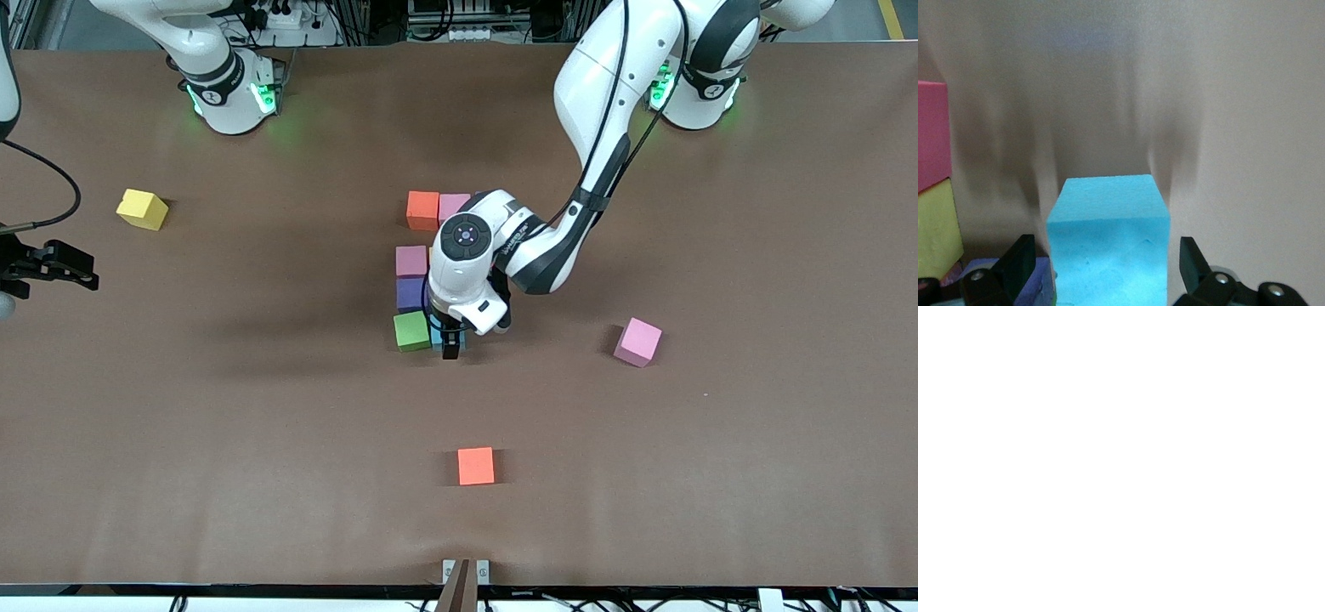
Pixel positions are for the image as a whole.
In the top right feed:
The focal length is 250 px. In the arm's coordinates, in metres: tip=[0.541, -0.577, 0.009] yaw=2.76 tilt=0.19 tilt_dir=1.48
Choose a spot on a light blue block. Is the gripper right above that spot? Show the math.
Light blue block: pixel (1109, 236)
Where the gripper would land: (1107, 249)
Error right in the picture ~ 0.001 m
Error up in the picture ~ 0.037 m
Picture right, in the arm's axes = (cos(yaw), sin(yaw)) = (cos(2.76), sin(2.76)) = (-0.928, 0.372)
Picture up, in the arm's axes = (-sin(yaw), cos(yaw)) = (-0.372, -0.928)
Move = error right * picture right + error up * picture up = 0.001 * (-0.928, 0.372) + 0.037 * (-0.372, -0.928) = (-0.015, -0.034) m
Target = tip + move = (0.541, -0.577) + (-0.015, -0.034) = (0.526, -0.611) m
Distance to move = sqrt((-0.015)**2 + (-0.034)**2) = 0.037 m
Lined up (within 0.02 m)? 0.037 >= 0.02, so no
